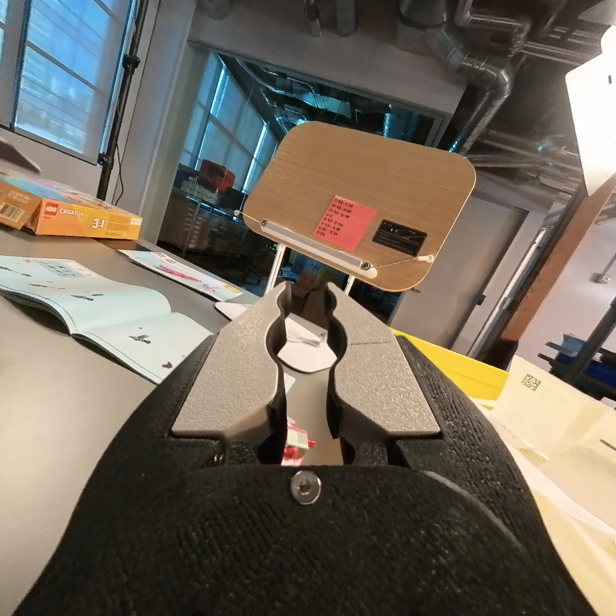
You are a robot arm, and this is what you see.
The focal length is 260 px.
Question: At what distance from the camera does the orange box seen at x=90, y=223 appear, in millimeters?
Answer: 509mm.

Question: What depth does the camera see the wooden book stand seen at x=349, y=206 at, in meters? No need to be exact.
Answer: 0.42m.

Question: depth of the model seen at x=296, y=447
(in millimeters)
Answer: 178mm.

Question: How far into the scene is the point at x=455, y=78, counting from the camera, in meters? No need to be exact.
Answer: 2.28m.

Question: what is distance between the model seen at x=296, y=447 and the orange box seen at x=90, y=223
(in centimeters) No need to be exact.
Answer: 60cm.

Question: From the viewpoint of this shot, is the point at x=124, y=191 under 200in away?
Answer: Yes.

